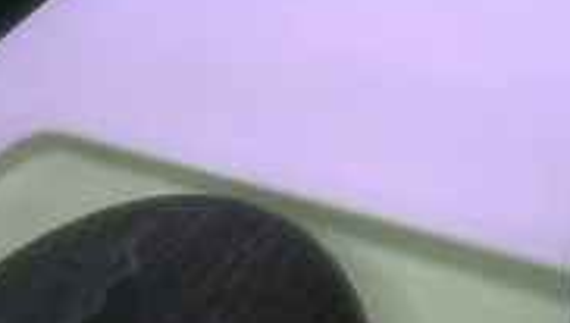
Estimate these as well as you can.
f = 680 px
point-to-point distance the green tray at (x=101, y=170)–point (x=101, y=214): 2.6 inches
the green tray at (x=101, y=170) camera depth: 13.9 inches
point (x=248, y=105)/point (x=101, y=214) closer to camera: point (x=101, y=214)
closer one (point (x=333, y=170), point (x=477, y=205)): point (x=477, y=205)
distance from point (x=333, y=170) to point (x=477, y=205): 2.7 inches
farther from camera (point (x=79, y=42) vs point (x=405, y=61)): point (x=79, y=42)
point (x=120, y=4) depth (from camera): 19.8 inches
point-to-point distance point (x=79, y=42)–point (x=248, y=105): 7.2 inches
